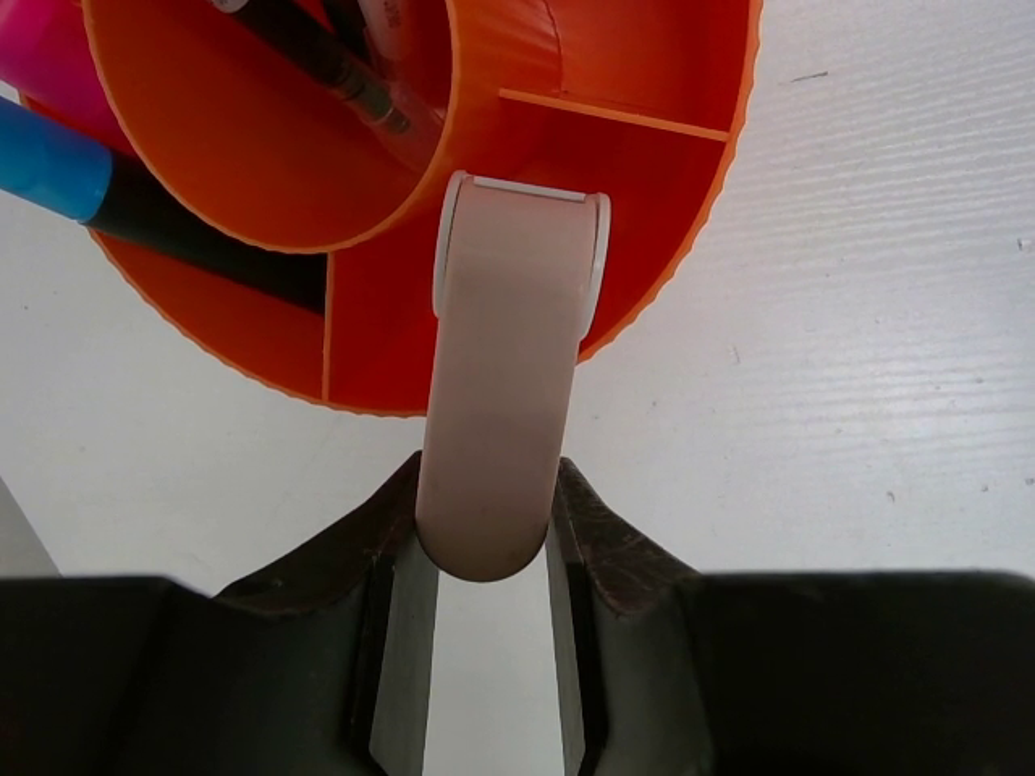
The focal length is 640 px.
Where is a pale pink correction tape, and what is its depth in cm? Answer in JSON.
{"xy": [523, 249], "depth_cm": 9.2}
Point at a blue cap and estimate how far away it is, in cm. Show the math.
Location: (55, 168)
Edges: (29, 199), (62, 125)
Apparent size = √((62 - 29)² + (199 - 125)²) = 81 px
True size ≈ 1.6 cm
Distance from the camera = focal length · true size / apparent size = 640 · 1.6 / 81 = 12.6 cm
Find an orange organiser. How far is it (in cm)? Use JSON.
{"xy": [673, 88], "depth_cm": 17.3}
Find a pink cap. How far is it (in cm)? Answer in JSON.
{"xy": [44, 49], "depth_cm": 11.8}
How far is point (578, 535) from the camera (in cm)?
9.3
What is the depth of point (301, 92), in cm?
14.1
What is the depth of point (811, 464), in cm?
22.9
